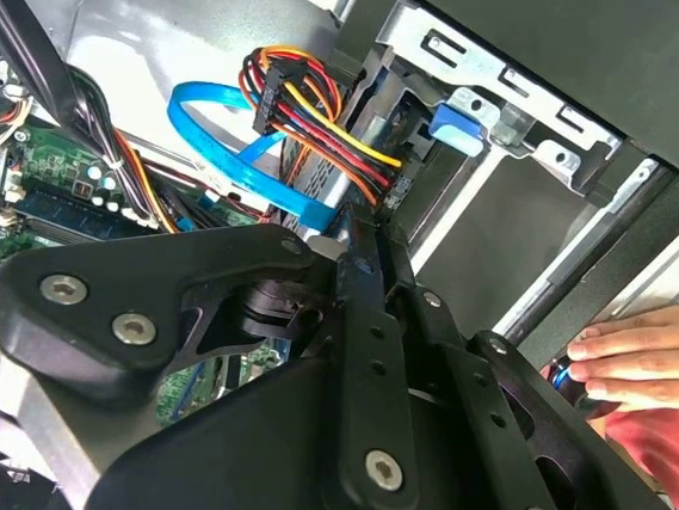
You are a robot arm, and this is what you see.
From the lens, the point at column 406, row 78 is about 15.4 centimeters away.
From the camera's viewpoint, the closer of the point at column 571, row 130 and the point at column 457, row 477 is the point at column 457, row 477.
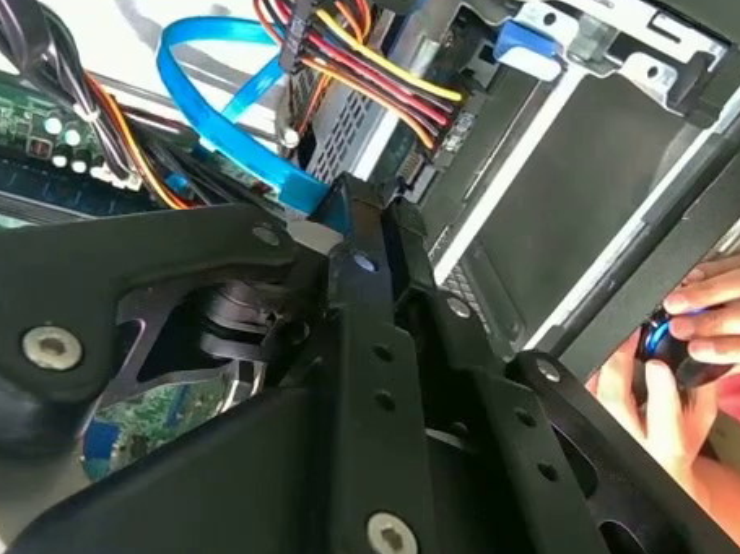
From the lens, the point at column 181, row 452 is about 7.1 centimeters away.
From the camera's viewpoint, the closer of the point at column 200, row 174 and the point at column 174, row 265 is the point at column 174, row 265.
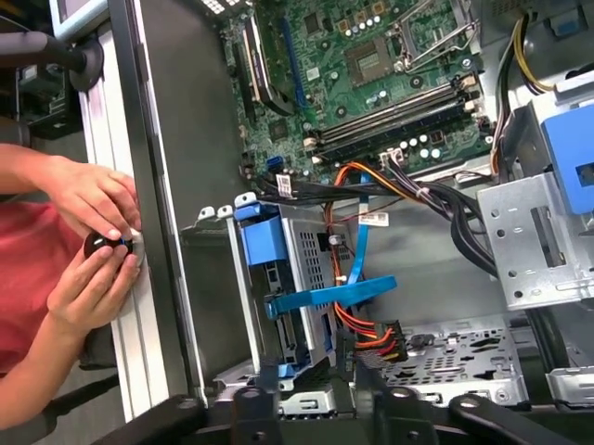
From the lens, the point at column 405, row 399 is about 11.1 centimeters away.
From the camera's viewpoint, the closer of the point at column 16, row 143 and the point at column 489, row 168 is the point at column 489, row 168.
